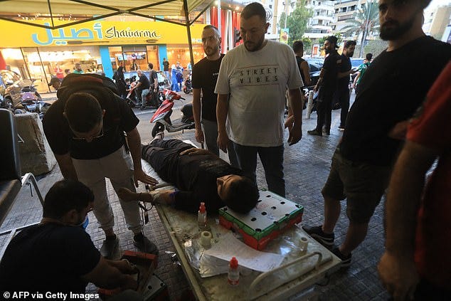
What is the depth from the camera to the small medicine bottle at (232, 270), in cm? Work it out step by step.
Edges: (233, 256), (233, 285)
Physical size across the line of sight ≈ 13.5 cm
Size in pixels = 285 - 256 = 29 px
Focal length ≈ 230 px
Depth = focal length · physical size / size in pixels = 230 · 13.5 / 29 = 107.1 cm
